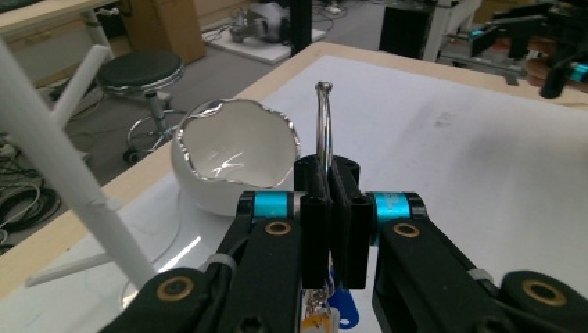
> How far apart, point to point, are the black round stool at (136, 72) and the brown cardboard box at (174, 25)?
It's about 1147 mm.
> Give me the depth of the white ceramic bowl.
The camera is 361 mm from the white ceramic bowl.
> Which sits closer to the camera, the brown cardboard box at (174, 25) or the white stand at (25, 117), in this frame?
The white stand is nearer.
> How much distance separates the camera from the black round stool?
About 1099 mm.
